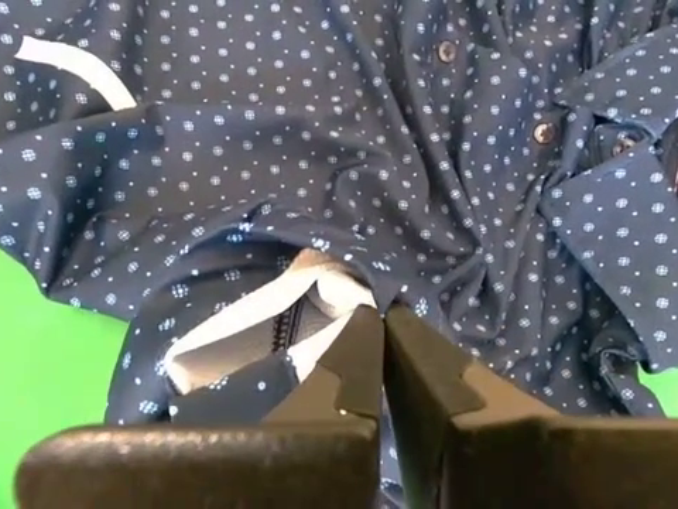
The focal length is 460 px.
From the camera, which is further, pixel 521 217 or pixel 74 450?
pixel 521 217

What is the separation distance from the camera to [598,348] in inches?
9.54

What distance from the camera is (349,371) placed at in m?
0.07

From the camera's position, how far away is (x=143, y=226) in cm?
21.8

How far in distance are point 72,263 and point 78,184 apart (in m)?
0.04

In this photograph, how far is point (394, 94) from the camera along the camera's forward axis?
26.4cm

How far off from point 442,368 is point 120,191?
0.659ft

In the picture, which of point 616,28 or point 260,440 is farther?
point 616,28

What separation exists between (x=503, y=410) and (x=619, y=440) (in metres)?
0.03

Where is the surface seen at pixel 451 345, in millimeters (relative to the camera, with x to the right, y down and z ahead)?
(20, 16, 81)

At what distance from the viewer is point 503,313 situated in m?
0.23

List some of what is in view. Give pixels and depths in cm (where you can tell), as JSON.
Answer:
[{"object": "navy shirt", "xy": [318, 170], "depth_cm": 24.5}, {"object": "button placket", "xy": [488, 98], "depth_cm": 25.9}, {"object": "white inner tape", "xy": [239, 324]}]

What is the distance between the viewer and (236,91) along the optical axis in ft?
0.81

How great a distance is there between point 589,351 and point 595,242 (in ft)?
0.19

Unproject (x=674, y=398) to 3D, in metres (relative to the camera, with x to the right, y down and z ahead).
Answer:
(0.195, 0.083, 0.266)

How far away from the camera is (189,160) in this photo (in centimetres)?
23.0

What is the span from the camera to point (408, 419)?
0.259ft

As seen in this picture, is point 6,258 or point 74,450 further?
point 6,258
